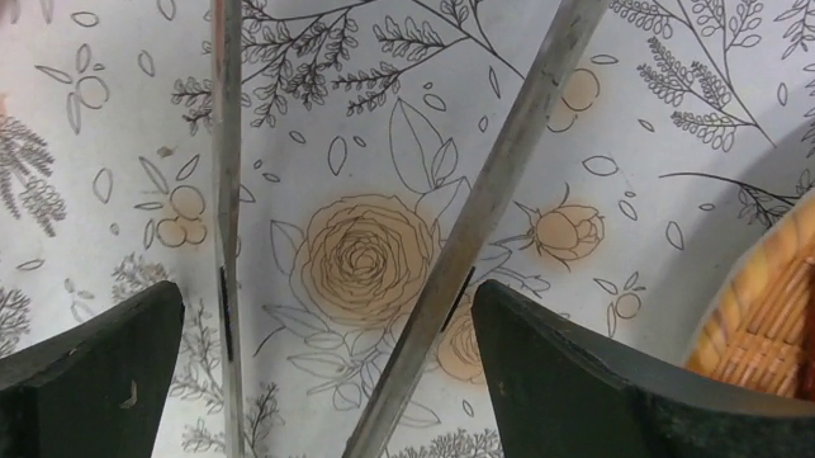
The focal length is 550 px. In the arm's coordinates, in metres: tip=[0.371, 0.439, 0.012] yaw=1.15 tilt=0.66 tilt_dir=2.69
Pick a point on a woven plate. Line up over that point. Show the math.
Woven plate: at (748, 345)
Where the gripper would land: (326, 287)
Error right in the picture ≈ 0.110 m
Error up in the picture ≈ -0.012 m
Picture right, in the arm's axes = (cos(yaw), sin(yaw)) = (cos(1.15), sin(1.15)) = (0.408, 0.913)
Picture up, in the arm's axes = (-sin(yaw), cos(yaw)) = (-0.913, 0.408)
Move = error right · picture right + error up · picture up = 0.110 · (0.408, 0.913) + (-0.012) · (-0.913, 0.408) = (0.056, 0.096) m
Target = tip + move = (0.371, 0.439) + (0.056, 0.096) = (0.427, 0.535) m
Length of the move = √(0.056² + 0.096²) = 0.111 m
Lined up to begin with (within 0.02 m)? 0.111 ≥ 0.02, so no
